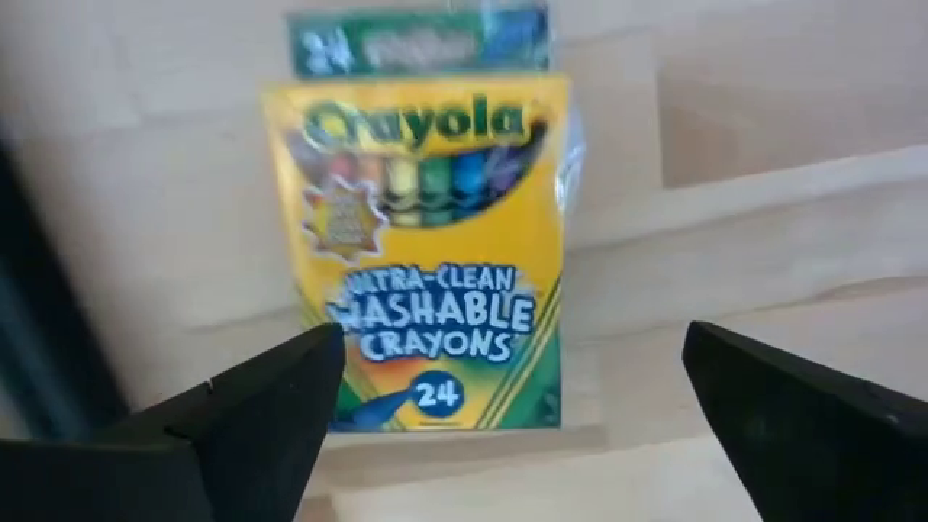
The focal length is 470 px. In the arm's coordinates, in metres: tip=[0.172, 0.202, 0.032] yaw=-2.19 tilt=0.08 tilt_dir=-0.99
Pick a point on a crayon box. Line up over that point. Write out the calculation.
Crayon box: at (428, 248)
Where the gripper would land: (505, 325)
Error right in the picture: about -0.020 m
Error up in the picture: about 0.020 m
Picture right, in the arm's axes = (cos(yaw), sin(yaw)) = (cos(-2.19), sin(-2.19)) = (-0.580, -0.814)
Picture up, in the arm's axes = (-sin(yaw), cos(yaw)) = (0.814, -0.580)
Move = error right * picture right + error up * picture up = -0.020 * (-0.580, -0.814) + 0.020 * (0.814, -0.580) = (0.028, 0.005) m
New position = tip + move = (0.172, 0.202) + (0.028, 0.005) = (0.200, 0.207) m
Length of the move = sqrt(0.028^2 + 0.005^2) = 0.028 m
Lined up already (within 0.02 m)? 0.028 >= 0.02, so no
